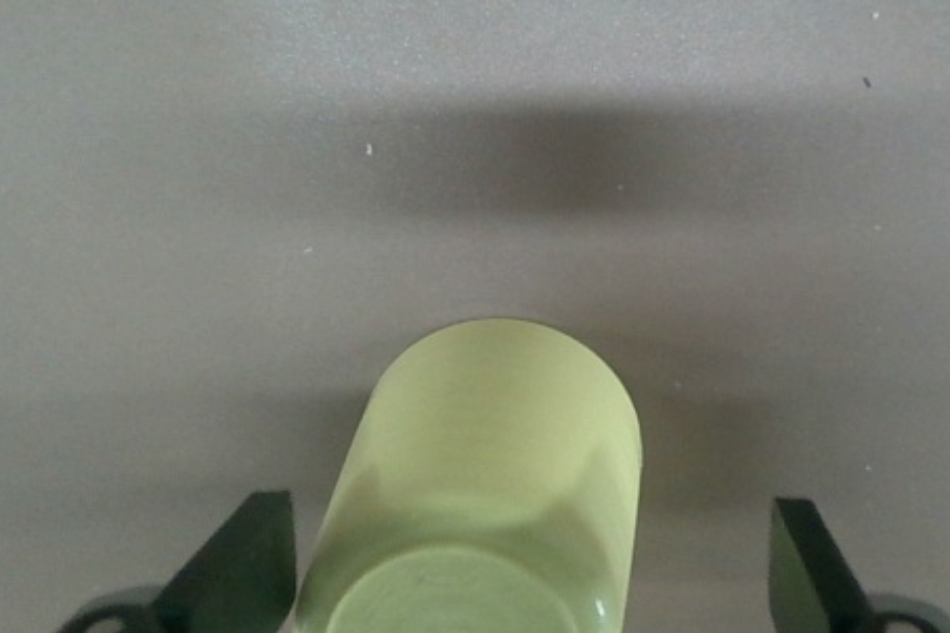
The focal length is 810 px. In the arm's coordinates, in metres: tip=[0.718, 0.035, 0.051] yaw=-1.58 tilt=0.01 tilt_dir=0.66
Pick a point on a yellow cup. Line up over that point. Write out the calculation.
Yellow cup: at (475, 543)
Where the gripper would land: (541, 516)
Gap right in the picture ≈ -0.008 m
Gap up in the picture ≈ 0.014 m (measured parallel to the ground, though from here the point appears below the landing spot)
Picture right, in the arm's axes = (cos(yaw), sin(yaw)) = (cos(-1.58), sin(-1.58)) = (-0.009, -1.000)
Picture up, in the arm's axes = (-sin(yaw), cos(yaw)) = (1.000, -0.009)
Move = gap right · picture right + gap up · picture up = -0.008 · (-0.009, -1.000) + 0.014 · (1.000, -0.009) = (0.014, 0.008) m
Goal = tip + move = (0.718, 0.035) + (0.014, 0.008) = (0.732, 0.043) m
Distance to move = √(0.014² + 0.008²) = 0.016 m
Lined up before the move (within 0.02 m)? 0.016 < 0.02, so yes
